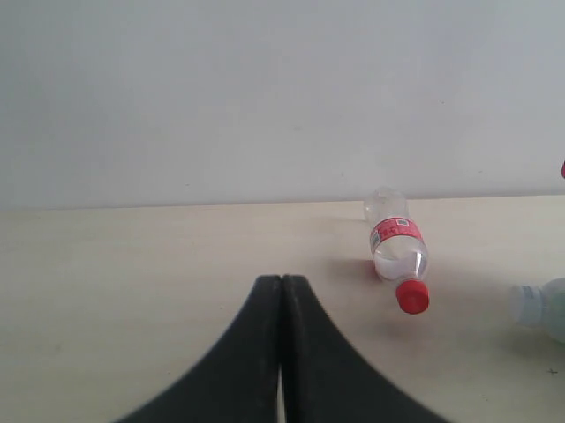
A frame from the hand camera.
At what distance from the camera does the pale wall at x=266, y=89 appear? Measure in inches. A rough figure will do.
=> 25 in
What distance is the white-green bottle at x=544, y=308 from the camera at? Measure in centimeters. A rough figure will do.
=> 42 cm
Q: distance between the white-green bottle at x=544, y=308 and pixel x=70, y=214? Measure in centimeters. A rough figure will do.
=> 63 cm
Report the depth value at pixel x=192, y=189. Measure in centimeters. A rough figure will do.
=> 70 cm
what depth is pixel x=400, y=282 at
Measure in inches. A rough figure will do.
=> 18 in
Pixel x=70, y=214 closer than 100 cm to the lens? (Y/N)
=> Y
